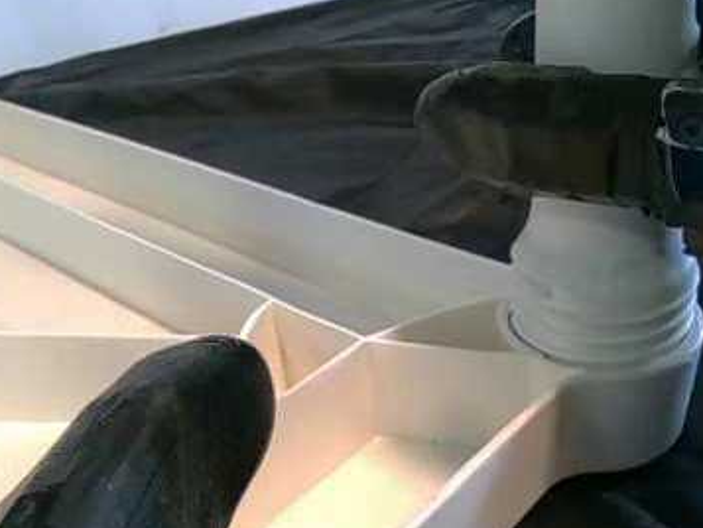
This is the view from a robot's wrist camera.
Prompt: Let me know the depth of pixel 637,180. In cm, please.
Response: 14.7

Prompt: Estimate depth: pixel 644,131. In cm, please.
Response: 14.2

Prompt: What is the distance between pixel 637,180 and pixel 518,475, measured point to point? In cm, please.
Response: 7.3

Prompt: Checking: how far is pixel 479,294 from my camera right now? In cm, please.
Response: 22.4

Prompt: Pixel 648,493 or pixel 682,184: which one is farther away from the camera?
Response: pixel 648,493

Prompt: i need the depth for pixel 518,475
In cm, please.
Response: 17.8

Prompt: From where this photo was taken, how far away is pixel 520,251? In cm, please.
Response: 19.6

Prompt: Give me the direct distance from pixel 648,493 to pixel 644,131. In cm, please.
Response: 9.2

